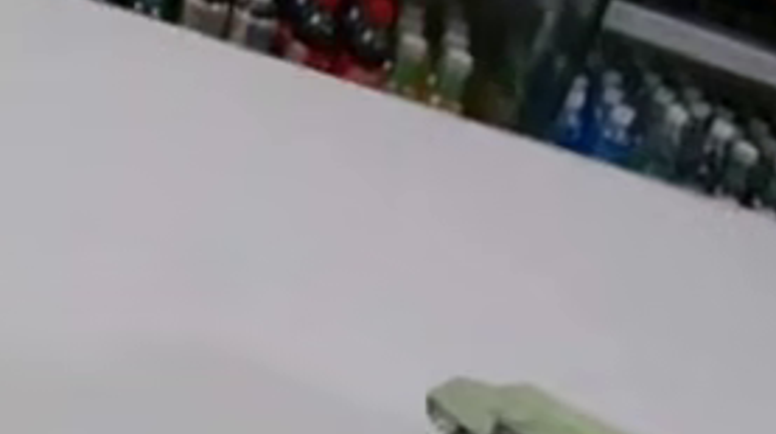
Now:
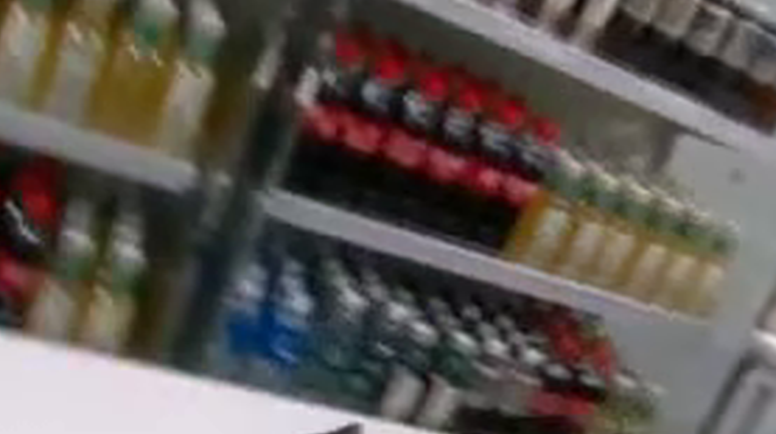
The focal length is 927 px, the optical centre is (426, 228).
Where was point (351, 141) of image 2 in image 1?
out of view
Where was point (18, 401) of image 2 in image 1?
[478, 176]
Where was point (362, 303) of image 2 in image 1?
[683, 119]
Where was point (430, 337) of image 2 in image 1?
[752, 158]
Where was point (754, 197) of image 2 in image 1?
out of view
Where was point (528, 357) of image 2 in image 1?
out of view
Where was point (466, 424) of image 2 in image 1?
out of view
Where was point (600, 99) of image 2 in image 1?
out of view
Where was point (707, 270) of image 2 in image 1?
out of view
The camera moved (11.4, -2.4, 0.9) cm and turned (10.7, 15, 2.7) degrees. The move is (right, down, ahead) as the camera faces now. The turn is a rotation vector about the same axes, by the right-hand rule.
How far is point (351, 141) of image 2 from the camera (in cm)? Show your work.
In image 1: out of view, so can't triangulate
Estimated depth ~ 137.6 cm
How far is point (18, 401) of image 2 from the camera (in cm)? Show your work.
In image 1: (478, 176)
Lens distortion: small
Without the rotation = (478, 176) rotated by (-10.7, -15, -2.7) degrees = (233, 355)
Disparity in x = 233 - 18 = 215 px
Pixels from centre = 233 - 426 = -193 px
Depth = (focal length * move right - pixels from centre * move ahead) / disparity = (927 * 11.4 - (-193) * 0.9) / 215 = (10567.8 - (-173.7)) / 215 = 10741.5 / 215 = 50.0 cm
